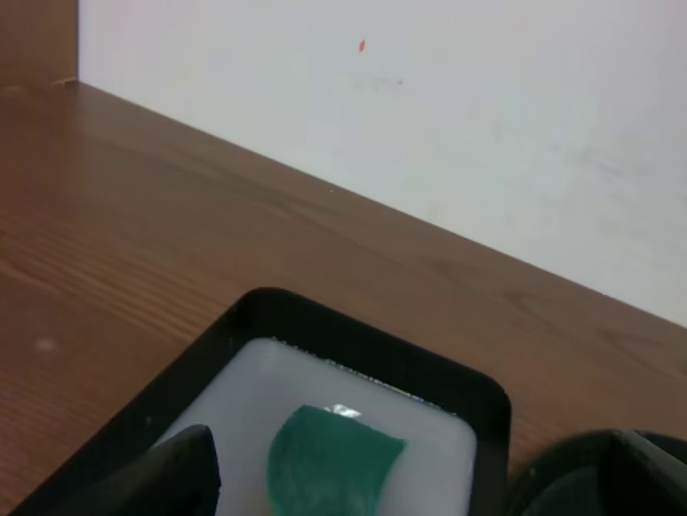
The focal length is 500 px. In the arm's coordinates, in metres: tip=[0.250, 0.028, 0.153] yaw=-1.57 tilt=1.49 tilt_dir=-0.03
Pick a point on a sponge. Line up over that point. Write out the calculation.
Sponge: pixel (328, 476)
Where the gripper would land: below the image
Error right in the image ~ 0.006 m
Error up in the image ~ 0.096 m
Image right, in the arm's axes = (cos(yaw), sin(yaw)) = (cos(-1.57), sin(-1.57)) = (0.001, -1.000)
Image up, in the arm's axes = (-sin(yaw), cos(yaw)) = (1.000, 0.001)
Move = error right * image right + error up * image up = 0.006 * (0.001, -1.000) + 0.096 * (1.000, 0.001) = (0.096, -0.006) m
Goal = tip + move = (0.250, 0.028) + (0.096, -0.006) = (0.346, 0.022) m
Length of the move = sqrt(0.096**2 + (-0.006)**2) = 0.096 m
Lined up already (within 0.02 m)? 0.096 >= 0.02, so no
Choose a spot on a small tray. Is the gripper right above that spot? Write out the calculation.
Small tray: pixel (407, 515)
Where the gripper would land: below the image
Error right in the image ~ 0.055 m
Error up in the image ~ 0.102 m
Image right, in the arm's axes = (cos(yaw), sin(yaw)) = (cos(-1.57), sin(-1.57)) = (0.001, -1.000)
Image up, in the arm's axes = (-sin(yaw), cos(yaw)) = (1.000, 0.001)
Move = error right * image right + error up * image up = 0.055 * (0.001, -1.000) + 0.102 * (1.000, 0.001) = (0.102, -0.055) m
Goal = tip + move = (0.250, 0.028) + (0.102, -0.055) = (0.352, -0.027) m
Length of the move = sqrt(0.102**2 + (-0.055)**2) = 0.116 m
Lined up (within 0.02 m)? 0.116 >= 0.02, so no
